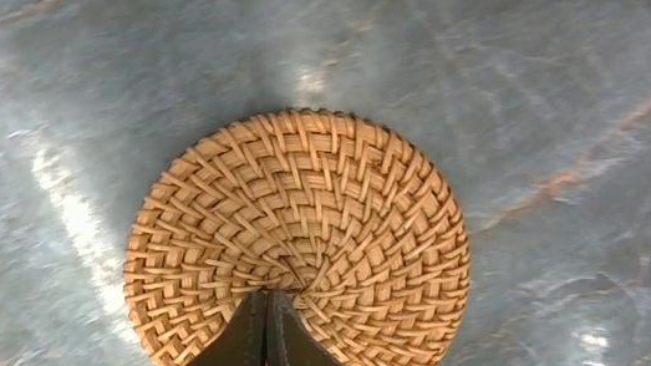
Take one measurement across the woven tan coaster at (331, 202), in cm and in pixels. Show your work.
Physical size ≈ 9.4 cm
Edges: (131, 233), (469, 264)
Apparent size = sqrt((469 - 131)^2 + (264 - 233)^2) = 339 px
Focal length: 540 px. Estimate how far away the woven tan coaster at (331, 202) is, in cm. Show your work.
Depth = focal length * physical size / apparent size = 540 * 9.4 / 339 = 15.0 cm
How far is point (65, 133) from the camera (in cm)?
14.3
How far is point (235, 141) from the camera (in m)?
0.14
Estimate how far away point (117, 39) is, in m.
0.14
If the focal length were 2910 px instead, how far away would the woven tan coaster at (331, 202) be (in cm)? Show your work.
Depth = focal length * physical size / apparent size = 2910 * 9.4 / 339 = 80.7 cm
